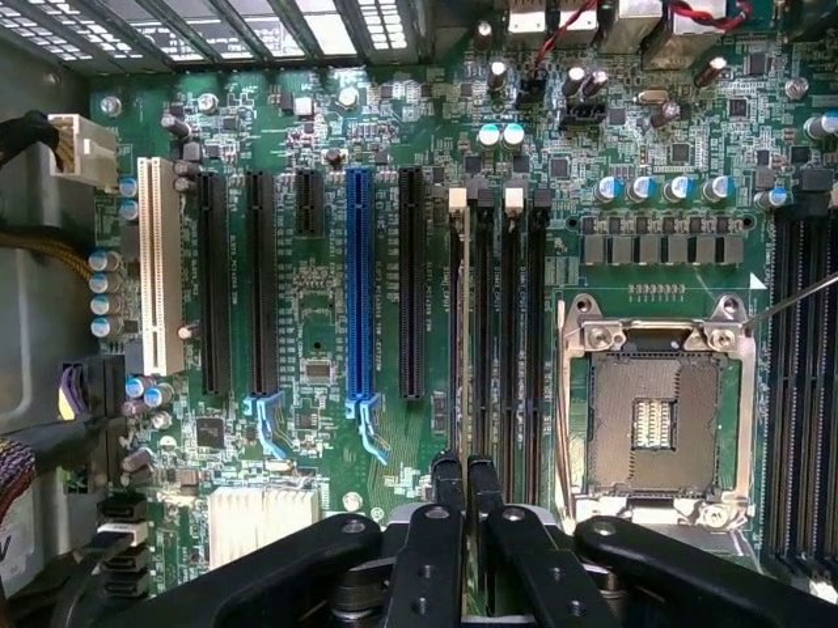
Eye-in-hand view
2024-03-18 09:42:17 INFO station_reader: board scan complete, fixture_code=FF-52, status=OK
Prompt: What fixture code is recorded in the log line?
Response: The recorded fixture code is FF-52.

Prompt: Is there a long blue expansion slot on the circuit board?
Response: Yes, there is.

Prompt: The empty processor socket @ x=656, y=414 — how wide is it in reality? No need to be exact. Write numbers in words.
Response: five centimetres

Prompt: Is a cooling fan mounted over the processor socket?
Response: No, it is not.

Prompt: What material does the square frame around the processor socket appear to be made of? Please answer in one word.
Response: Metal

